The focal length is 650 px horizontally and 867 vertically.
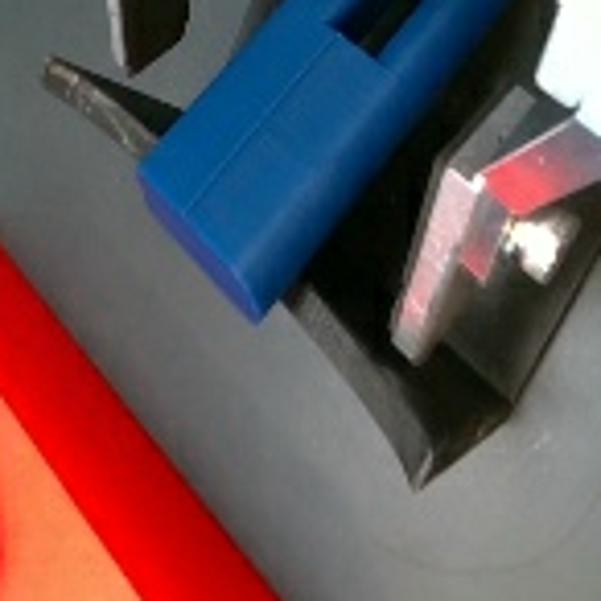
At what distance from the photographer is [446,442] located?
0.399ft

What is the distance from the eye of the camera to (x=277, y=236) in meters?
0.134

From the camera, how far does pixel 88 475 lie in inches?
7.95

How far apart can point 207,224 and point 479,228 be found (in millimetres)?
55

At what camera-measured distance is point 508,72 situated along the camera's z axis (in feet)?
0.574

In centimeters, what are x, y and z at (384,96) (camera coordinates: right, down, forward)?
(1.8, -3.4, 14.5)

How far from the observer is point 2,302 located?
24.7 cm

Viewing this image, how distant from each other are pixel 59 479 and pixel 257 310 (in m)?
0.097

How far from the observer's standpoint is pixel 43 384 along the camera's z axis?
223mm

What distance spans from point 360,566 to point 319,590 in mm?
16

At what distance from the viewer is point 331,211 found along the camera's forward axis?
0.457 ft

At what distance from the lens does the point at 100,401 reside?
0.237 meters

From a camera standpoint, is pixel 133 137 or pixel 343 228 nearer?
pixel 133 137

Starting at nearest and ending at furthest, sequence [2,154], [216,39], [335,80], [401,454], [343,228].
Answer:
[401,454] < [335,80] < [343,228] < [216,39] < [2,154]

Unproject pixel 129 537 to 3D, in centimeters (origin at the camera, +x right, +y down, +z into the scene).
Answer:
(-5.2, 5.4, 19.2)

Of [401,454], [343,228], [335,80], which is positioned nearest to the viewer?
[401,454]

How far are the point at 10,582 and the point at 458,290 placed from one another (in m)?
0.163

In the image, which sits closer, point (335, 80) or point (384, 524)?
point (335, 80)

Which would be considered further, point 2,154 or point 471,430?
point 2,154

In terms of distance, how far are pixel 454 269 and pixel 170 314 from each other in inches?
5.50

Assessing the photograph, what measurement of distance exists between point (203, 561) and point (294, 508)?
0.104 ft

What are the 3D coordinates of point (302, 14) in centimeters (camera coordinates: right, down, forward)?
(0.0, -5.1, 15.5)

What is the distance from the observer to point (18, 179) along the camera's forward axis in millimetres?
275
